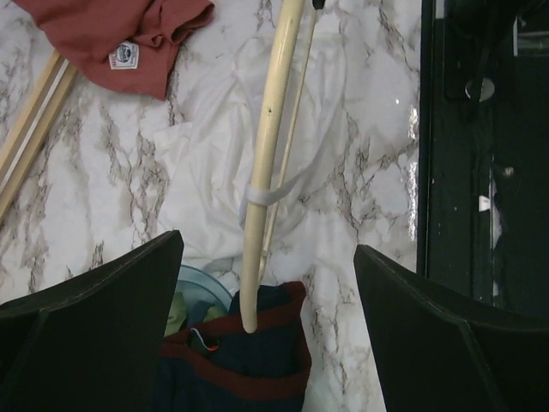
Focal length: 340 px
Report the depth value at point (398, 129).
38.5 centimetres from the camera.
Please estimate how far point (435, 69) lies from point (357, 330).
It comes to 31.1 centimetres.
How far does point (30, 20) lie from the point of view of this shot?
53.1 centimetres.
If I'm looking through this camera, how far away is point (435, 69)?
39.1 centimetres or so.
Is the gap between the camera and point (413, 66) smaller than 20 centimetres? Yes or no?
no
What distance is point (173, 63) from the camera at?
It's 46.1 centimetres away.
